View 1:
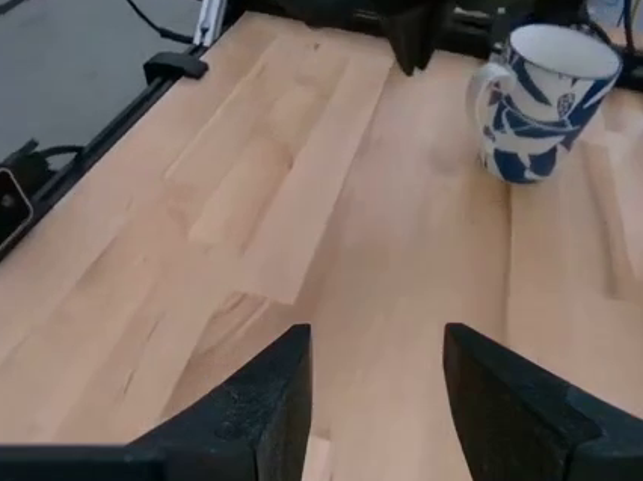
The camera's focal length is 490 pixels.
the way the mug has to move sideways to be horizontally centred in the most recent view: left.
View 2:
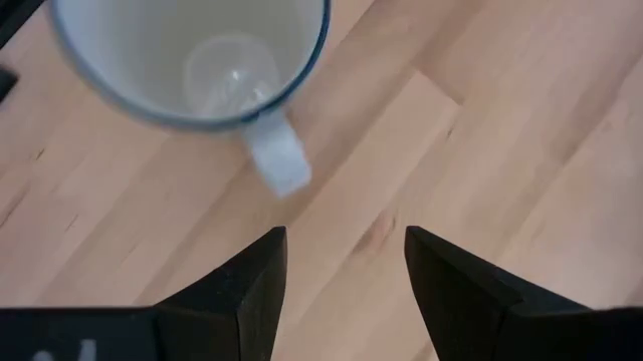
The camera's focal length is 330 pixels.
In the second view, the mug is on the left.
